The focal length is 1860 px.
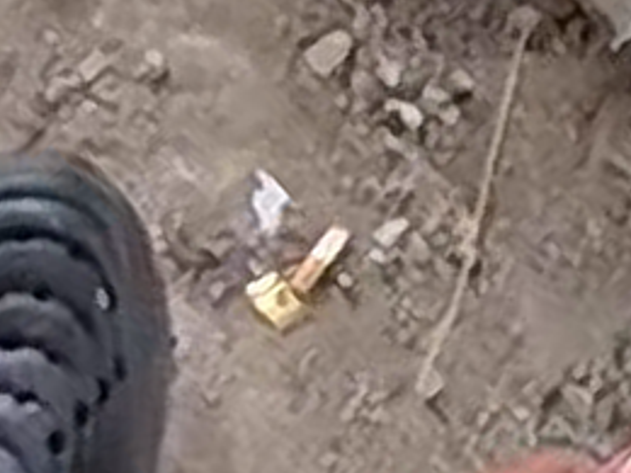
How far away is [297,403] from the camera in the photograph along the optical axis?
29.22 inches

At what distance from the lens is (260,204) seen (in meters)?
0.768

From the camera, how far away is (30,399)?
26.06 inches

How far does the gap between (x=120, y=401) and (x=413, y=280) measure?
0.142 metres

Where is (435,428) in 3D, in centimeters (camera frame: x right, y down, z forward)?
(4.7, 7.5, 73.4)

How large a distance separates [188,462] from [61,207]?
4.77 inches

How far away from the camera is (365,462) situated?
73.2cm

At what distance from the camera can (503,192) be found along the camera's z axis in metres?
0.751

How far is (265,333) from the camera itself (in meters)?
0.753

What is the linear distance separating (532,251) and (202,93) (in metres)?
0.154

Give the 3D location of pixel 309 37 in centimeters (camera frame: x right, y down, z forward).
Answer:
(-0.3, -8.4, 78.4)

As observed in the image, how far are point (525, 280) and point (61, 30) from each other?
0.736 feet

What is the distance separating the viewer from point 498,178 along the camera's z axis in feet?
2.474

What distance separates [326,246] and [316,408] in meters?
0.067

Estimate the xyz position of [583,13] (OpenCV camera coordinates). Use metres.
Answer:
(0.109, -0.091, 0.753)

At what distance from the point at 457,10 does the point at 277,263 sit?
0.429 feet

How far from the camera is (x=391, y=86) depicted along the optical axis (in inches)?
30.45

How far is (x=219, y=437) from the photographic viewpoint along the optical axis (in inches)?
29.04
